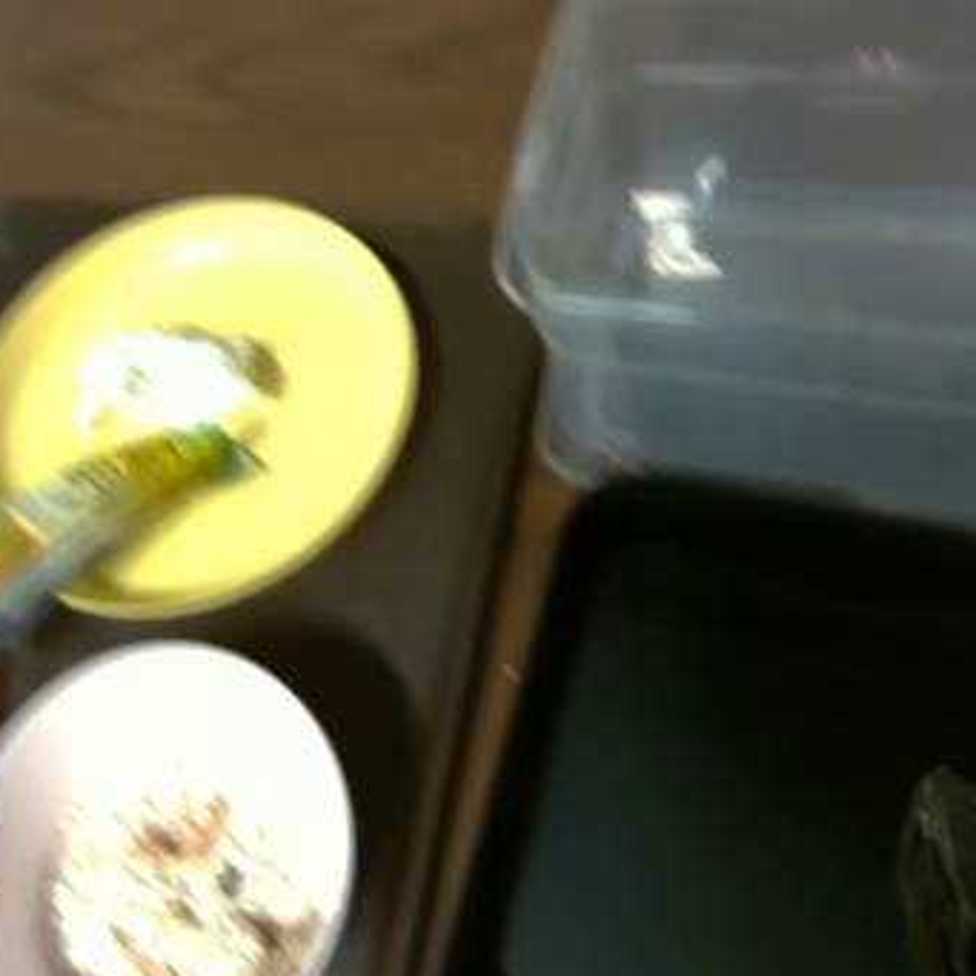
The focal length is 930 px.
how far to the round yellow plate at x=244, y=267 from the fingertips

Something like 33.9 cm.

By how much, and which way, is the black tray at x=797, y=654 off to the side of the gripper?

11.6 cm right, more or less.

The black tray at x=797, y=654: how far in front of the fingers, along the direction the hand points?

About 17.8 cm.

